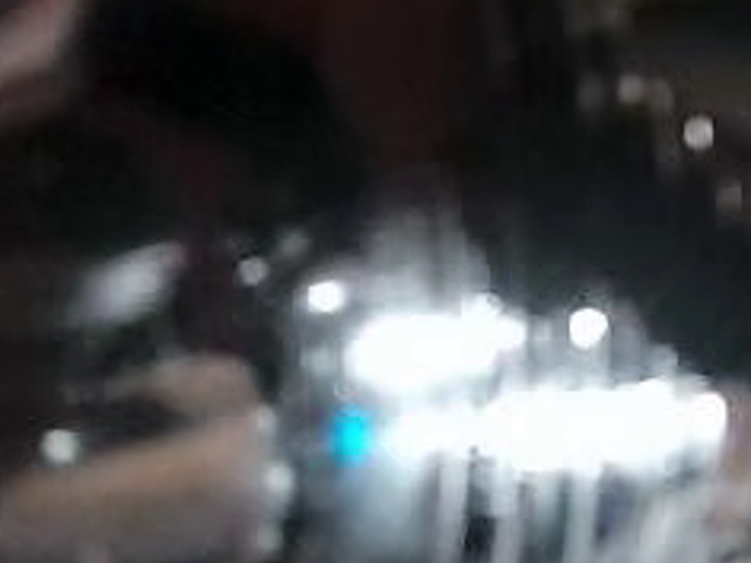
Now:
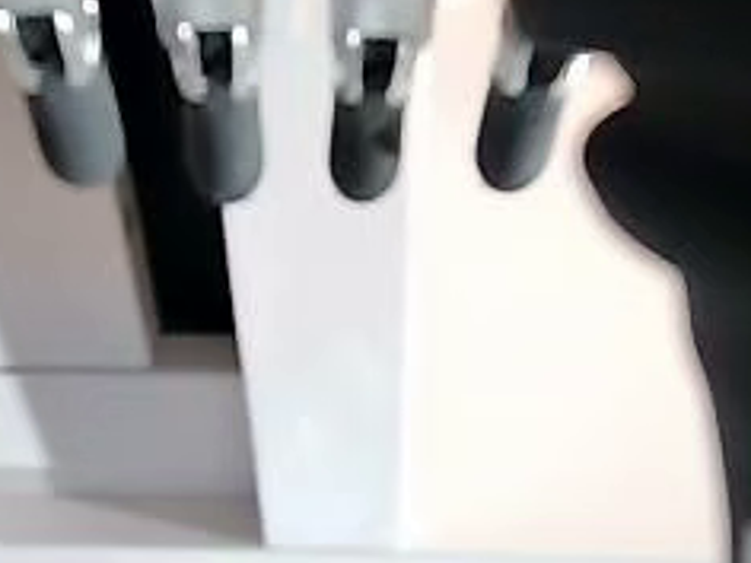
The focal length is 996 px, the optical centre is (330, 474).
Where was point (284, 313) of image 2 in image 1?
hidden
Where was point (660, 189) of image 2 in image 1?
on the gripper
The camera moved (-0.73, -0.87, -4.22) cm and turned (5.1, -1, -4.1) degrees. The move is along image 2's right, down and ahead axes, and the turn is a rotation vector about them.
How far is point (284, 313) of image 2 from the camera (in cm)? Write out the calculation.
Same point in image 1: hidden, so can't triangulate
Depth ≈ 23.8 cm
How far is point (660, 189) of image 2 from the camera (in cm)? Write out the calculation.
Same point in image 1: it moves with the camera, so can't triangulate
Depth ≈ 6.5 cm
